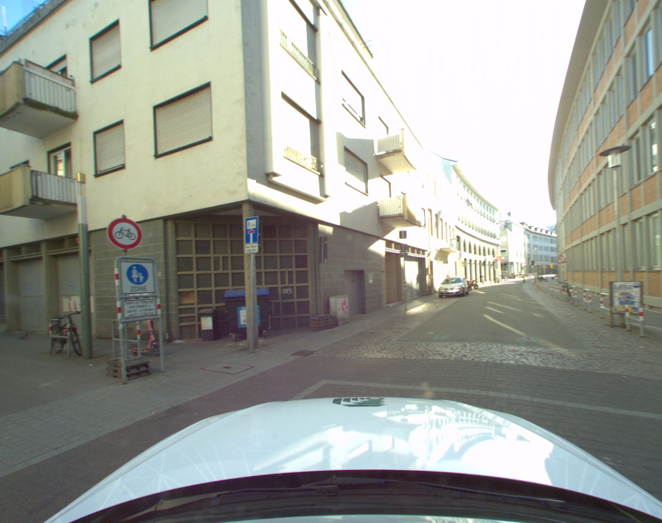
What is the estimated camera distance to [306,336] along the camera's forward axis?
9271 mm

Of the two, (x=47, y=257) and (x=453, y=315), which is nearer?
(x=453, y=315)

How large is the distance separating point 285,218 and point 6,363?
7847 mm

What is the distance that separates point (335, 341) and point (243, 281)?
12.5ft

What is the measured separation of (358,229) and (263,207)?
5.87 metres

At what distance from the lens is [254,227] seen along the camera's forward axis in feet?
25.7

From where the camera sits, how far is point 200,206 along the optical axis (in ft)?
28.9

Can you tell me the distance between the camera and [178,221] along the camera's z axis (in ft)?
32.5

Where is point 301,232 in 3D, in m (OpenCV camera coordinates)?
(-0.96, -0.97, 10.94)

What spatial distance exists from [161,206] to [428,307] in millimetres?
12030

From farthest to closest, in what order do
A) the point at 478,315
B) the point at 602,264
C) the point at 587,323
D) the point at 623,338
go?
the point at 602,264 → the point at 478,315 → the point at 587,323 → the point at 623,338

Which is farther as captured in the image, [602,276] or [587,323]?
[602,276]

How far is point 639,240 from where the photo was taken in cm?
1155

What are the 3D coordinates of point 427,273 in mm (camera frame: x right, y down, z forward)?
(7755, 960, 24924)

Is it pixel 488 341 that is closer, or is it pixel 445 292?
pixel 488 341

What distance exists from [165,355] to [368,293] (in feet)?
28.8

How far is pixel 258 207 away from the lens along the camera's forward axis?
8.29m

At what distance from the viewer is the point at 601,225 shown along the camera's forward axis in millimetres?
16151

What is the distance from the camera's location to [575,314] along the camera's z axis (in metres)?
10.4

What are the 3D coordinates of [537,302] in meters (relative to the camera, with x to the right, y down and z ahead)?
(10.05, 1.97, 14.62)

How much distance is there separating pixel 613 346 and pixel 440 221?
27454 mm

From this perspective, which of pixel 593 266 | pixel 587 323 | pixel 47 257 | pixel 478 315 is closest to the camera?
pixel 587 323

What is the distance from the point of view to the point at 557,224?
39.7 metres
